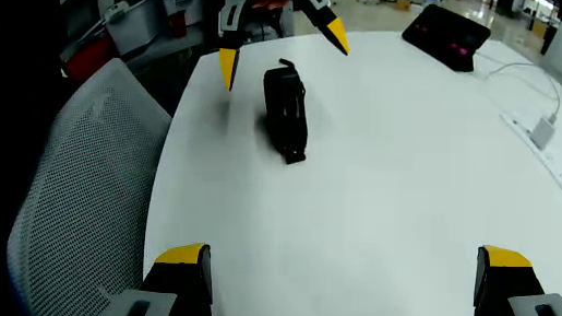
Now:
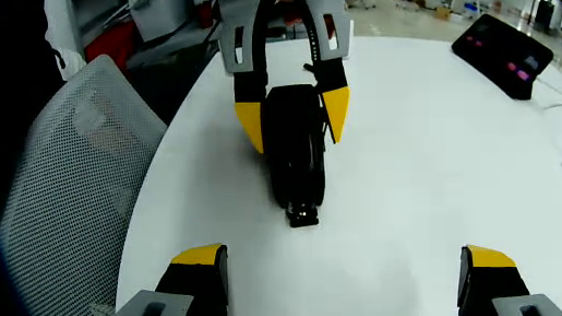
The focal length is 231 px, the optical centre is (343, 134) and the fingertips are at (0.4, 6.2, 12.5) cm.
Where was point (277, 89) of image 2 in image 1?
[270, 70]
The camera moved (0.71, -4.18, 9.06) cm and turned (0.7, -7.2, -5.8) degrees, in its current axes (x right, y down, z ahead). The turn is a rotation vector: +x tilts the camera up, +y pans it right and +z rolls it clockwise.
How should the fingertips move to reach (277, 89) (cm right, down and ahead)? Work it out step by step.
Match in image 1: (270, 70)
Lens distortion: too large to triangulate
Depth by eye ≈ 17.8 cm
Right of the camera ≈ -5.3 cm
Down from the camera ≈ -3.6 cm
Offset = (right, down, depth) − fingertips = (-5.3, -3.6, 17.8) − (0.4, 6.2, 12.5) = (-5.7, -9.8, 5.3) cm
Is that point where the fingertips would close? no
